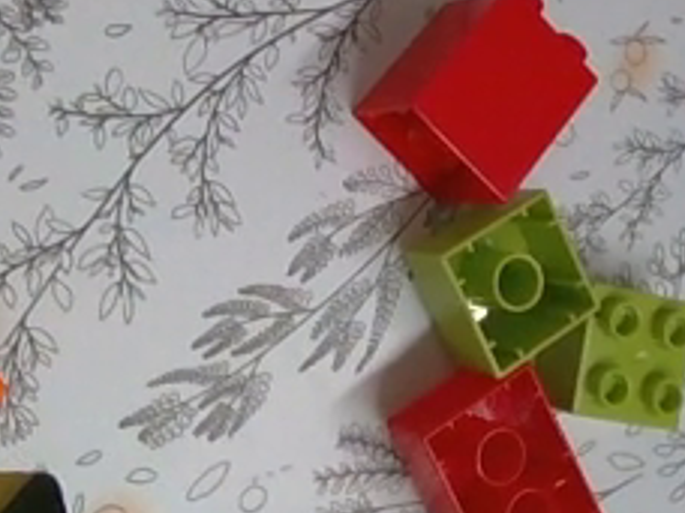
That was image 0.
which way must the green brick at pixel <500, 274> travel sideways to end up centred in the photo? Left.
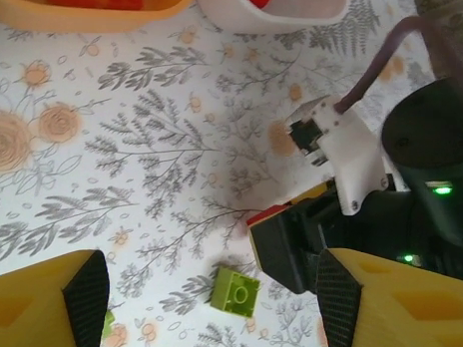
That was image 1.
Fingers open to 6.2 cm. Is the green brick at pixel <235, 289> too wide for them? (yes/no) No.
